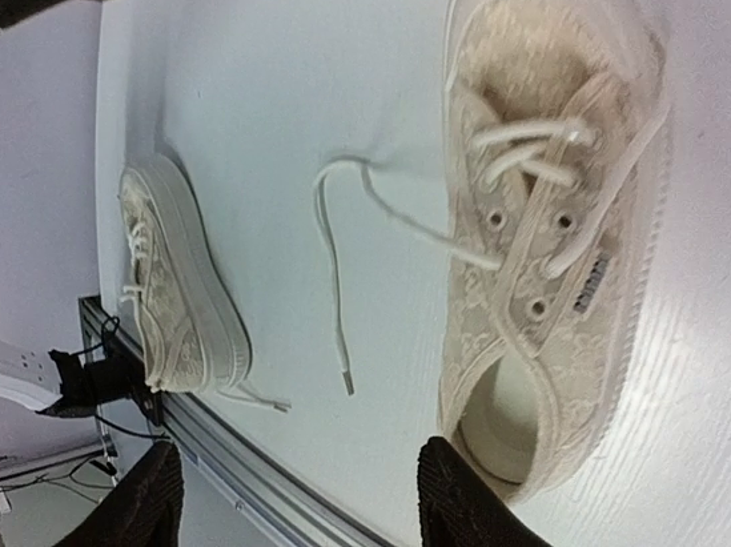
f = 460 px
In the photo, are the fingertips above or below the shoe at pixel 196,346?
below
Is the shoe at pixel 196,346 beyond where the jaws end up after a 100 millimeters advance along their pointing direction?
yes
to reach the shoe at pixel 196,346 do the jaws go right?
no
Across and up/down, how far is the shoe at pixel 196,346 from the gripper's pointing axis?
left by 90 millimeters, down by 167 millimeters
